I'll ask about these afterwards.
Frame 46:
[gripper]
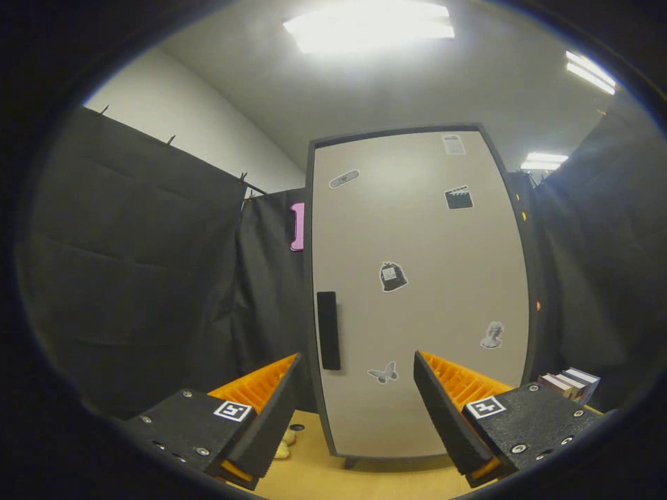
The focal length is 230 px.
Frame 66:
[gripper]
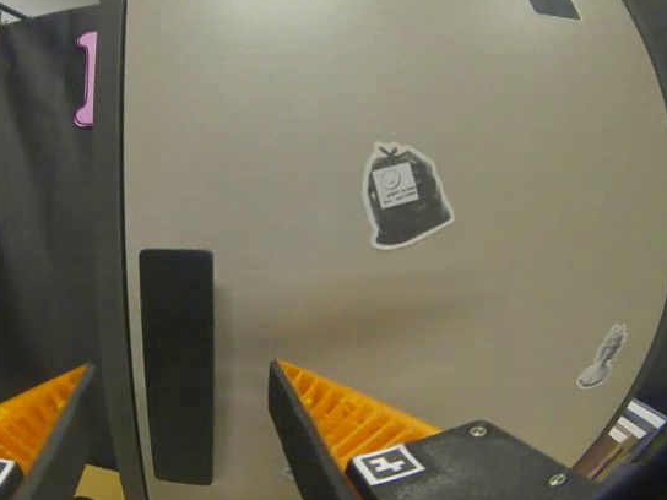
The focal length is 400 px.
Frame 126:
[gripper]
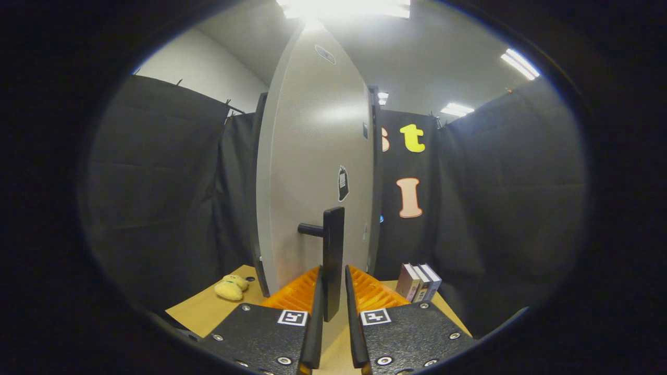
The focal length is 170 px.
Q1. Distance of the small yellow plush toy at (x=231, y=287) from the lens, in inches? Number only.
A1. 21.4

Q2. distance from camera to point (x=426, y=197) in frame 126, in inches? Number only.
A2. 46.9

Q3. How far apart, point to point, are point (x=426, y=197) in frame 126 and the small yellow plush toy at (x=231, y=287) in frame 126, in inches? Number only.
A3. 55.3

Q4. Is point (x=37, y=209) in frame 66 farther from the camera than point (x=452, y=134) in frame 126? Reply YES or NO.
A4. NO

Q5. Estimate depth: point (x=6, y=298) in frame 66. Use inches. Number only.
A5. 30.8

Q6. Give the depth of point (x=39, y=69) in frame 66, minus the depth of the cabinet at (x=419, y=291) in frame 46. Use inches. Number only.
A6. 21.4

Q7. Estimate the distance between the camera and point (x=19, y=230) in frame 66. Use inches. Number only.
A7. 31.3

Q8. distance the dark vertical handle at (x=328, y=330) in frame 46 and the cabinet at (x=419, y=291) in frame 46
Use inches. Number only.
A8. 6.0

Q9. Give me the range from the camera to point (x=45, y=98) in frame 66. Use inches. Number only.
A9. 33.2

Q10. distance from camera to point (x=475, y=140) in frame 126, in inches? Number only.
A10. 31.6

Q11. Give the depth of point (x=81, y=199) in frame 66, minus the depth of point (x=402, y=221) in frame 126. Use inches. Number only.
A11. -12.3

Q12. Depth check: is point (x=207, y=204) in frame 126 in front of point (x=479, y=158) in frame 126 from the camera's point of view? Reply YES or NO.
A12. NO

